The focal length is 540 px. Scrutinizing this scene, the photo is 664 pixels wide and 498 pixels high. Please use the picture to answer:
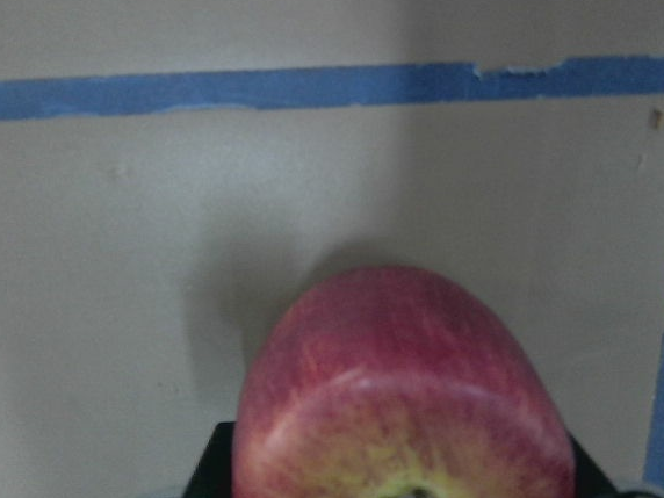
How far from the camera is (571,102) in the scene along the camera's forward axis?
0.139 m

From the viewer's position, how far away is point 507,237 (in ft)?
0.491

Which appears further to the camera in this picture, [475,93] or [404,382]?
[475,93]

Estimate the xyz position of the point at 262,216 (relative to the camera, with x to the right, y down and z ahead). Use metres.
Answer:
(-0.019, -0.009, 0.148)

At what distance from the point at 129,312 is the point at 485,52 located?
121 millimetres

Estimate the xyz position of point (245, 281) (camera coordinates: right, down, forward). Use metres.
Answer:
(-0.025, 0.009, 0.154)

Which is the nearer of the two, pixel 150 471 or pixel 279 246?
pixel 279 246

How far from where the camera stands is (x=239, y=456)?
121 mm

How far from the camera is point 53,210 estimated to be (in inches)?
5.83

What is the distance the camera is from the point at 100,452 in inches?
6.75

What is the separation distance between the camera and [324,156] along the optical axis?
0.143 m

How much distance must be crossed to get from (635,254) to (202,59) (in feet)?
0.425

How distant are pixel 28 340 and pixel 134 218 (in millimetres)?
51

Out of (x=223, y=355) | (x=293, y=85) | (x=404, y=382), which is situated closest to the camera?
(x=404, y=382)

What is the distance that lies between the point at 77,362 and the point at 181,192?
0.062m

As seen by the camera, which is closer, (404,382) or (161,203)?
(404,382)

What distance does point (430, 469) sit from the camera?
11.5 cm

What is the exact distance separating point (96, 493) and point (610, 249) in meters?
0.176

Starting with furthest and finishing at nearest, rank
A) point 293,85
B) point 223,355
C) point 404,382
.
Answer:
point 223,355 → point 293,85 → point 404,382

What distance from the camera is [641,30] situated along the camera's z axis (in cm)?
13.3

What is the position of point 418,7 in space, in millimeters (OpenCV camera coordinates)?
(21, -60, 132)

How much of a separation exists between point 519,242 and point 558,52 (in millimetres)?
50

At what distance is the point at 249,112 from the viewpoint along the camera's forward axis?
14.0 centimetres
